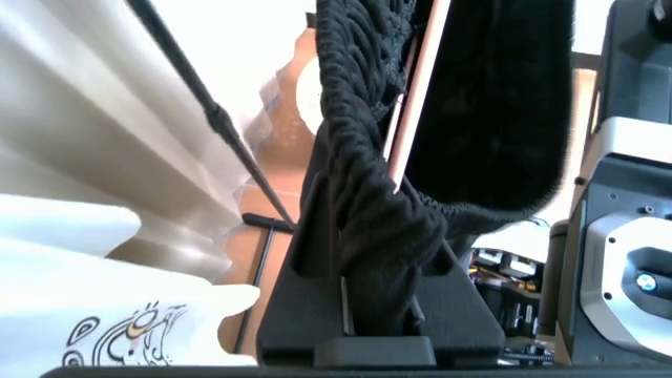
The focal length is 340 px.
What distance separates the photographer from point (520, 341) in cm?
88.2

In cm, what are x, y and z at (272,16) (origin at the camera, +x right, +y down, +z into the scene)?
(-21.4, -61.4, 121.3)

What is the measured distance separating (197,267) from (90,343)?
0.594m

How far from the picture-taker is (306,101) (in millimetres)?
1139

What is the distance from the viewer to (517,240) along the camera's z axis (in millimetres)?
984

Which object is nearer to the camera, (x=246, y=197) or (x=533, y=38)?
(x=533, y=38)

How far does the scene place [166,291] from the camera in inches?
21.00

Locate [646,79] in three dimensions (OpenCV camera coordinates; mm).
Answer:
(397, -140, 433)

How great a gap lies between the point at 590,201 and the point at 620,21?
259mm

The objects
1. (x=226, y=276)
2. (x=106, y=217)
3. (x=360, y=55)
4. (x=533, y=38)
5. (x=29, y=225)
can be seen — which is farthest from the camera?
(x=226, y=276)

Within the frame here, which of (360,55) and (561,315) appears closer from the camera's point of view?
(360,55)

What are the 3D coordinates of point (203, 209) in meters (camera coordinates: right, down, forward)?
(-0.383, 0.058, 1.015)

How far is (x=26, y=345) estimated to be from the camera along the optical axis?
32.1 centimetres

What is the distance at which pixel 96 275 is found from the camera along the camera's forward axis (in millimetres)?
443

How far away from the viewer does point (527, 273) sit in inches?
39.30

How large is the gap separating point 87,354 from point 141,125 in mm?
417

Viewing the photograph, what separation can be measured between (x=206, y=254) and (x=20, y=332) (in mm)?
739

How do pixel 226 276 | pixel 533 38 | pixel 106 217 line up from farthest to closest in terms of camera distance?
pixel 226 276 → pixel 106 217 → pixel 533 38

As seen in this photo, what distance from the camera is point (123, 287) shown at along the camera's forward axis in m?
0.460

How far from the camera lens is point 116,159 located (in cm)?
64.3

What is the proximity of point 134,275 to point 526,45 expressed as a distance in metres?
0.576

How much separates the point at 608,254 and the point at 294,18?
4.745 feet

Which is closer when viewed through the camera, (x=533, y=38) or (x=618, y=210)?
(x=533, y=38)
